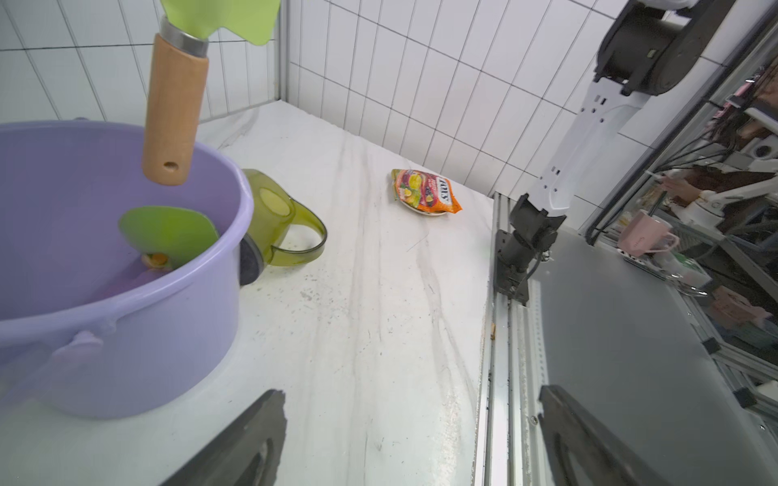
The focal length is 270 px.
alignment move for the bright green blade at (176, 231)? left by 17.0 centimeters; up by 0.3 centimeters
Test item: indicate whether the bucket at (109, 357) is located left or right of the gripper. left
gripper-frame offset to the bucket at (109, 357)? left by 18.5 centimeters; down by 4.9 centimeters; forward by 6.2 centimeters
